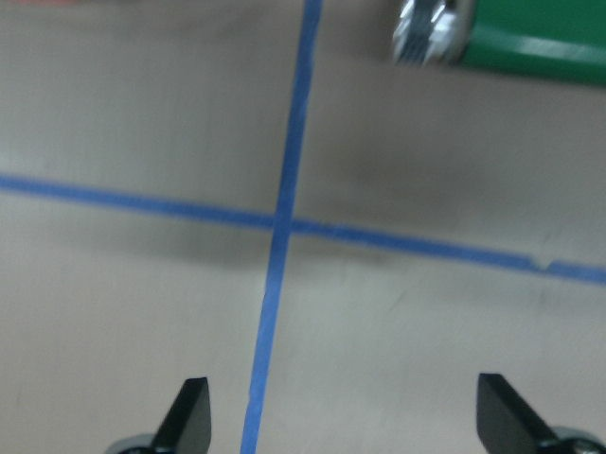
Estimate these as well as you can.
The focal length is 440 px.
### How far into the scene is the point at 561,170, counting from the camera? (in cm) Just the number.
25.1

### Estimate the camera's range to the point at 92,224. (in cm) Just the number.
26.9

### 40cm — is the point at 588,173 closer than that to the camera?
yes

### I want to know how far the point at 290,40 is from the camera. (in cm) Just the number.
24.9

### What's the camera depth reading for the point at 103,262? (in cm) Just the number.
27.2

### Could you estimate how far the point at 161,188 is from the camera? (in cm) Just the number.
26.4

